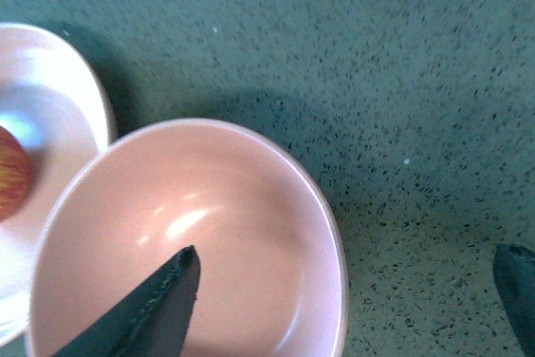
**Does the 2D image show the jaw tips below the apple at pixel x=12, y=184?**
Yes.

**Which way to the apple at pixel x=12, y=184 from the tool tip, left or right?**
I'd say left.

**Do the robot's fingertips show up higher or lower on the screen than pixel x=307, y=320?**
In the photo, the robot's fingertips appear higher than pixel x=307, y=320.

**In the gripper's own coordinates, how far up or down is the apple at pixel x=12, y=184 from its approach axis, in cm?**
It's 4.1 centimetres down in the gripper's frame.

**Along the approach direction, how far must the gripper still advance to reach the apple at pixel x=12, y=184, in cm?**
It's 9.8 centimetres.

